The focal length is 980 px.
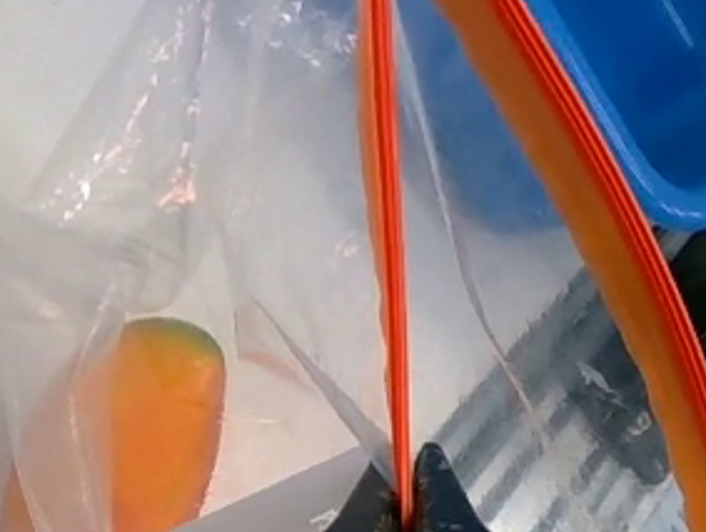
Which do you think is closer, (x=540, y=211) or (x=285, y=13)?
(x=285, y=13)

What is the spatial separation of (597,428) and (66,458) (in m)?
0.274

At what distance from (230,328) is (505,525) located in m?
0.166

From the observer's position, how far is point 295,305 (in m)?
0.398

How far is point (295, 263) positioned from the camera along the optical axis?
1.340 feet

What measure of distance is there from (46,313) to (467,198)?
0.728 ft

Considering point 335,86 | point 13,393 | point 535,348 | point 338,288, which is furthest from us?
point 535,348

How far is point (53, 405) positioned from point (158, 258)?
76mm

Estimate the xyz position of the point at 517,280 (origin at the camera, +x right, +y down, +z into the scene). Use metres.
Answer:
(0.086, 0.008, 0.503)

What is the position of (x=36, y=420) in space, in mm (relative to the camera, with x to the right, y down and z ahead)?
(-113, 56, 352)

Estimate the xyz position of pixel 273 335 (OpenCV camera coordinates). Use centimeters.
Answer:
(-3.1, 2.8, 38.9)

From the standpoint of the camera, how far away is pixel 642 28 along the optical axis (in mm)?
615

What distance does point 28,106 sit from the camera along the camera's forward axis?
0.399m

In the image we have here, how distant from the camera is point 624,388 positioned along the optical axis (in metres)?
0.514

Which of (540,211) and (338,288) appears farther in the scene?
(540,211)

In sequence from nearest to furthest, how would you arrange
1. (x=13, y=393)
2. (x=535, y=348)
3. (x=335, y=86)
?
(x=13, y=393) < (x=335, y=86) < (x=535, y=348)

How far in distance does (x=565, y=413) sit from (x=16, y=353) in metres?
0.268

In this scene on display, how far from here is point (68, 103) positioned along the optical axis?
1.336 feet

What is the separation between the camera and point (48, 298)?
37.4cm

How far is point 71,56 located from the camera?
1.362ft

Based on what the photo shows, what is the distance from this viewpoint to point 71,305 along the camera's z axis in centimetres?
37.7

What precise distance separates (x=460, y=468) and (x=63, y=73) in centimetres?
24.3
